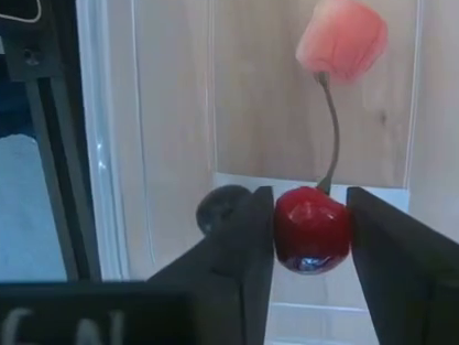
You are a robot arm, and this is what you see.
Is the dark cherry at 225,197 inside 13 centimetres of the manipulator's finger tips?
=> yes
